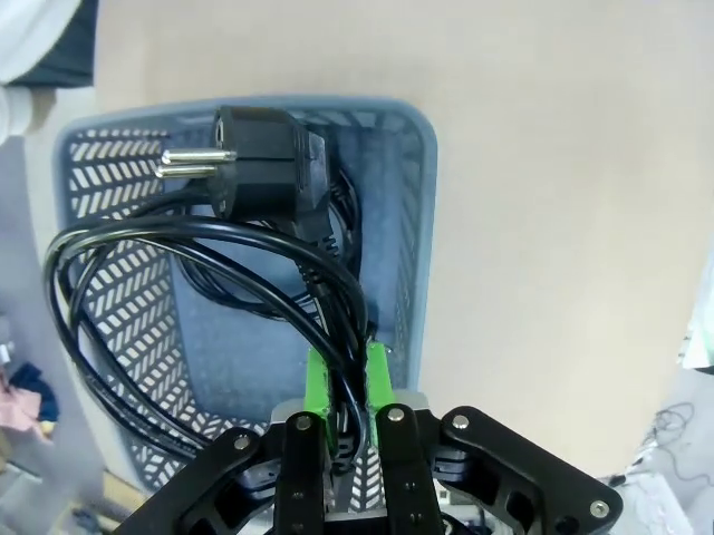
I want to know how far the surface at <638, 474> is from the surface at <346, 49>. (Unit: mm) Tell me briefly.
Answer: Somewhere around 2154 mm.
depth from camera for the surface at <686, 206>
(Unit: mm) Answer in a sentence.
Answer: The depth is 282 mm.
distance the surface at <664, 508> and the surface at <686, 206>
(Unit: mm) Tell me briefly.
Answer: About 1911 mm, straight-line.
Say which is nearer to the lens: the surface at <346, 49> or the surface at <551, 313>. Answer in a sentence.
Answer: The surface at <346, 49> is in front.
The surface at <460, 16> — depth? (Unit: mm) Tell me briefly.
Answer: Depth: 255 mm.
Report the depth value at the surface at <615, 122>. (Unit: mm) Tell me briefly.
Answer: Depth: 268 mm.
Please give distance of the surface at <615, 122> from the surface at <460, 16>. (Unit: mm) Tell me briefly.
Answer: Somewhere around 151 mm.
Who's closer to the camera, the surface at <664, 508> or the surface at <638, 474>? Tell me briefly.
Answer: the surface at <664, 508>
